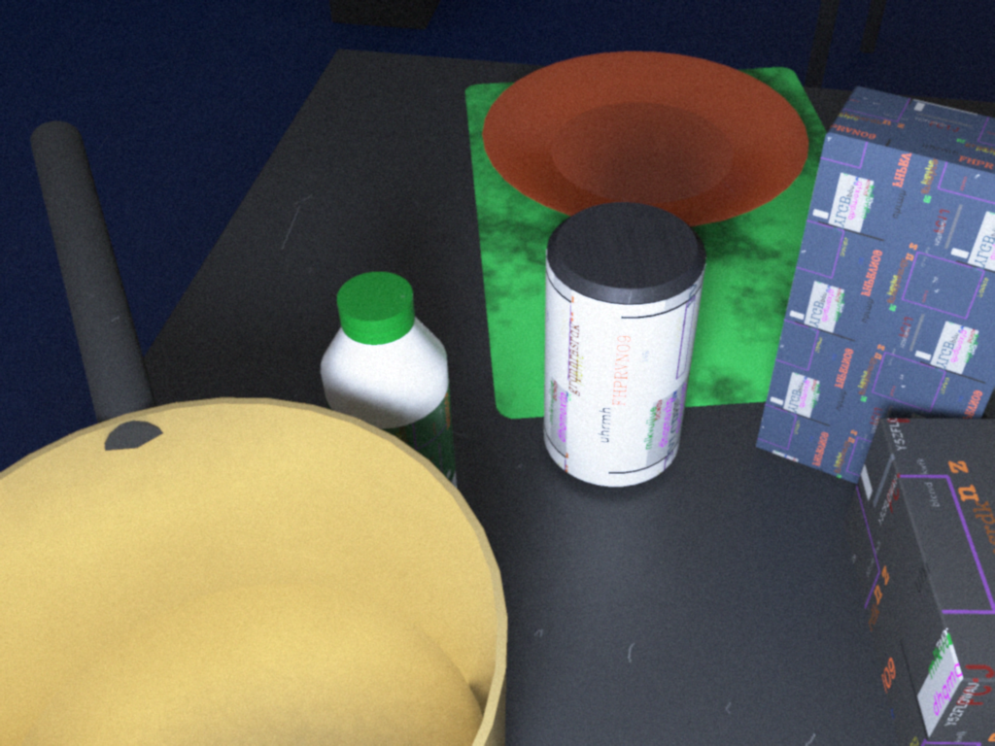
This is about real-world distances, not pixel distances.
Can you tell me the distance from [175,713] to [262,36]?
1927mm

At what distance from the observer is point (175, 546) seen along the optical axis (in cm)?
43.7

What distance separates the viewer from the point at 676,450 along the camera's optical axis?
0.509 metres

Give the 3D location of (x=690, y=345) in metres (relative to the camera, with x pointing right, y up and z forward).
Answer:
(0.083, 0.012, 0.458)

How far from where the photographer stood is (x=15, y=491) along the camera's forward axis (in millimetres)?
374

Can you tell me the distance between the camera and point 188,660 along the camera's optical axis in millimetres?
441

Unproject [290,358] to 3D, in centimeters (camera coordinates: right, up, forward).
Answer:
(-11.2, 0.8, 57.3)

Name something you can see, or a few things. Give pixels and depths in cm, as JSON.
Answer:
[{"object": "can", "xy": [619, 340], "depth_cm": 43.3}]

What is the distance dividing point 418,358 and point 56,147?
188mm

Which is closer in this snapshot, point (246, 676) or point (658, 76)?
point (246, 676)

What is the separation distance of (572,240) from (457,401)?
13.7 cm

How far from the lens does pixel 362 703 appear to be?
0.425 metres

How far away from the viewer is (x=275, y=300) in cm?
60.7

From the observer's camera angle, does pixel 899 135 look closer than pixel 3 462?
Yes

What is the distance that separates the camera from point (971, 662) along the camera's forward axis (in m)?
0.356

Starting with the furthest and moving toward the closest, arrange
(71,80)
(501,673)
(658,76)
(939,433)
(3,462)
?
(71,80) → (3,462) → (658,76) → (939,433) → (501,673)

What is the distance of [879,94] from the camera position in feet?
1.356

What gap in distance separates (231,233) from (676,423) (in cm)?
31.5
